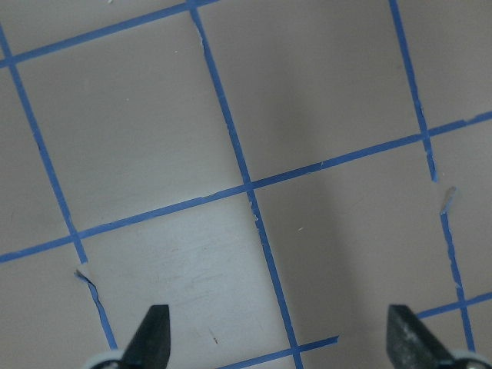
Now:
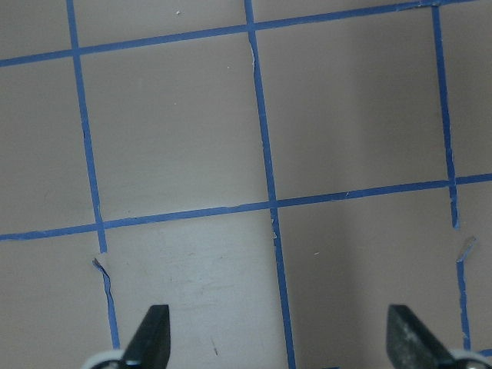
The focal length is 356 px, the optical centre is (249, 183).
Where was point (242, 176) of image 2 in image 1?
[212, 163]
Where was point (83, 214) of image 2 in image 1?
[55, 227]
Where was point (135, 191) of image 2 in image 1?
[105, 196]
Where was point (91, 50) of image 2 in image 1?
[29, 55]
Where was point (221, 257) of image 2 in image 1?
[205, 248]
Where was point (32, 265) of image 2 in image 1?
[14, 288]
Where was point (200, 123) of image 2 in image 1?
[159, 115]
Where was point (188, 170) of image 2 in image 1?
[156, 165]
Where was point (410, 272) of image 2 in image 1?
[395, 232]
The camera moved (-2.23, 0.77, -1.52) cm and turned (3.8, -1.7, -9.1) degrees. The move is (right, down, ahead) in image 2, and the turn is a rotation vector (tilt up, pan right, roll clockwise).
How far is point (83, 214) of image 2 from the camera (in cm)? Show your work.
Same point in image 1: (55, 227)
Lens distortion: small
Corrected for the turn = (55, 227) rotated by (-3.8, 1.7, 9.1) degrees = (61, 220)
Disparity in x = 61 - 83 = -22 px
Pixels from centre = 61 - 249 = -188 px
Depth = (focal length * move right - pixels from centre * move ahead) / disparity = (356 * (-2.23) - (-188) * (-1.52)) / (-22) = (-793.88 - 285.76) / (-22) = -1079.64 / (-22) = 49.1 cm
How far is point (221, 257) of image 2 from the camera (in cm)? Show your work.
Same point in image 1: (205, 248)
Lens distortion: small
Corrected for the turn = (205, 248) rotated by (-3.8, 1.7, 9.1) degrees = (203, 265)
Disparity in x = 203 - 221 = -18 px
Pixels from centre = 203 - 249 = -46 px
Depth = (focal length * move right - pixels from centre * move ahead) / disparity = (356 * (-2.23) - (-46) * (-1.52)) / (-18) = (-793.88 - 69.92) / (-18) = -863.8 / (-18) = 48.0 cm
